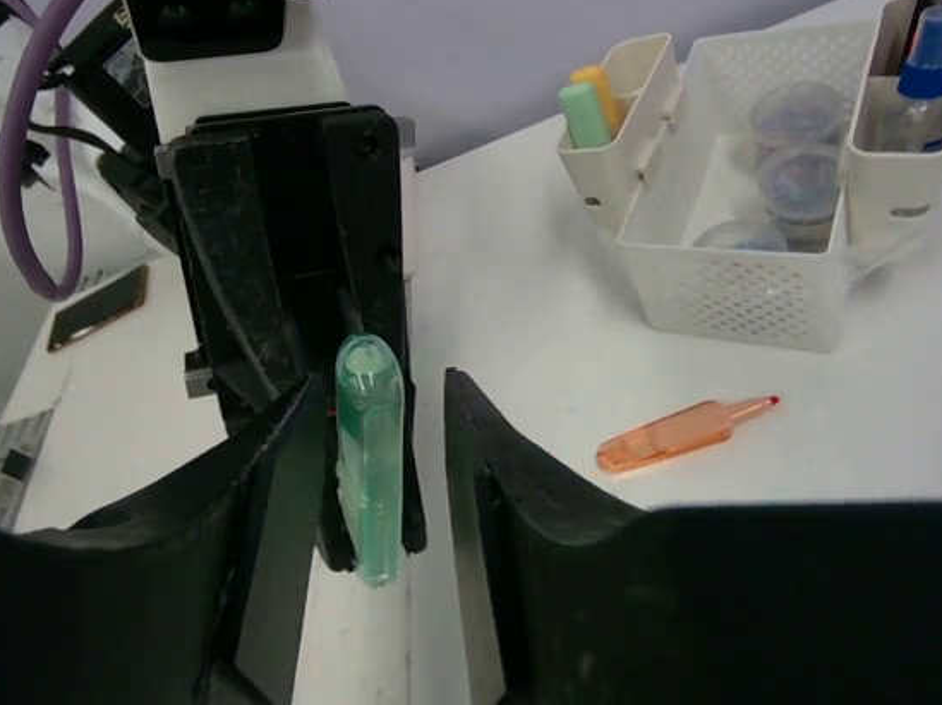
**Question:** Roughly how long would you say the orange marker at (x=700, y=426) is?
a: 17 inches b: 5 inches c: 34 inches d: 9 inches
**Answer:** b

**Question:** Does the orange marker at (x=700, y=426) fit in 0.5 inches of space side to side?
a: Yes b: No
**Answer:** b

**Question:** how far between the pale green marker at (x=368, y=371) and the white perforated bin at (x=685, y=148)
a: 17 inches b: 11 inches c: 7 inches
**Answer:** a

